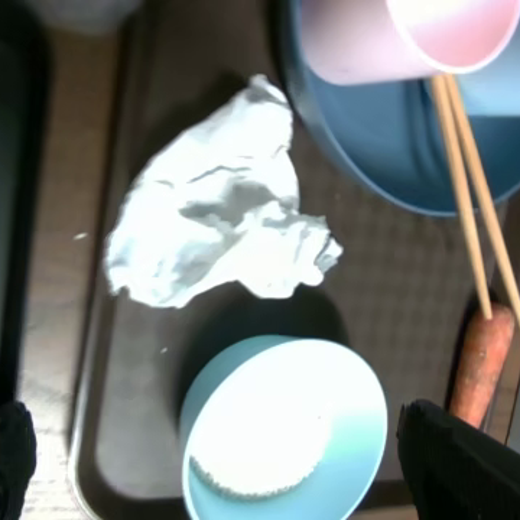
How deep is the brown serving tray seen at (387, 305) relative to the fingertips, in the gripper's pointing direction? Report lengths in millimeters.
194 mm.
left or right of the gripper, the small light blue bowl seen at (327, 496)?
Right.
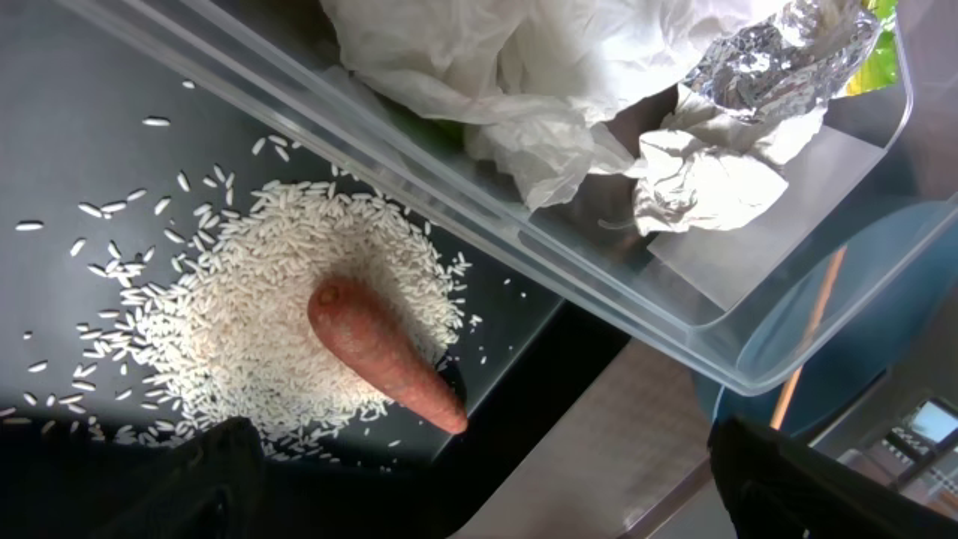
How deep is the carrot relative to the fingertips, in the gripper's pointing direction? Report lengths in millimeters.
83 mm.
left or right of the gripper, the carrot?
Left.
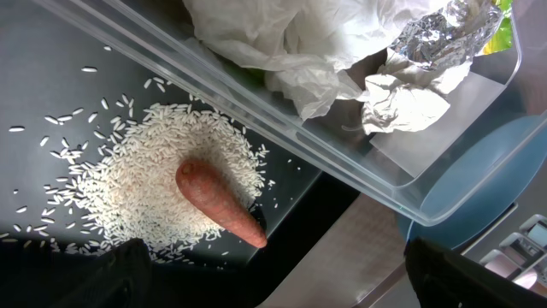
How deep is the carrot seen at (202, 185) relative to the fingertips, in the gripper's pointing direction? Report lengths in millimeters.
82 mm.
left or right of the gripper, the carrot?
Left.
